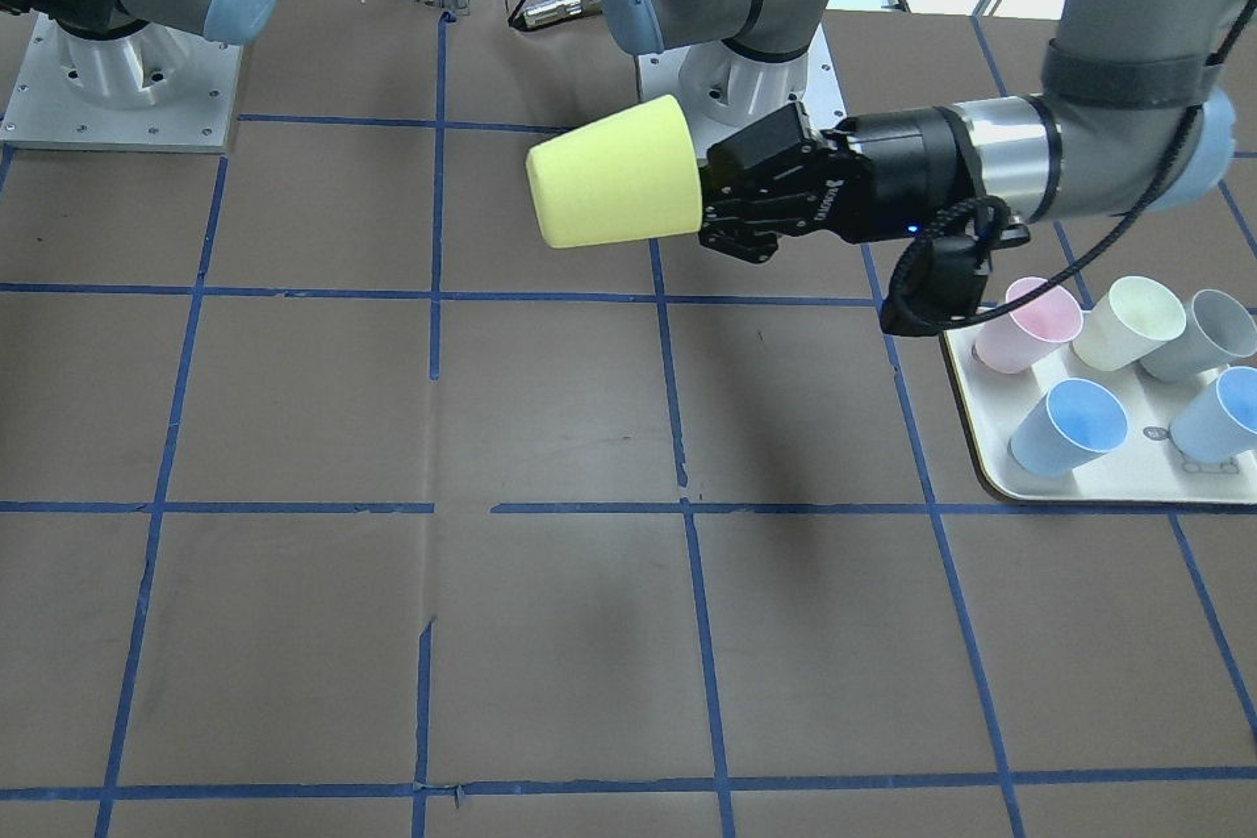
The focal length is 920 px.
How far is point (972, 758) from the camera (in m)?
0.765
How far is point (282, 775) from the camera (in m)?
0.733
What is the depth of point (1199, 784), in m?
0.765
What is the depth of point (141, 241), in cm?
98.6
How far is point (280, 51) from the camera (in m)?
1.141
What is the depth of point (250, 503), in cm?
84.7
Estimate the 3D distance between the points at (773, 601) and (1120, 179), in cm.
45.7
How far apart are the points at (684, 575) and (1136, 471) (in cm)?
47.1
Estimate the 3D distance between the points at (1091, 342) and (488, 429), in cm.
62.0
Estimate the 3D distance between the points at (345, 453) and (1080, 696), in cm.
68.8
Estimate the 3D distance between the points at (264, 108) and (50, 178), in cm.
25.2
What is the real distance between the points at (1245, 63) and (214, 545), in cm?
142.1
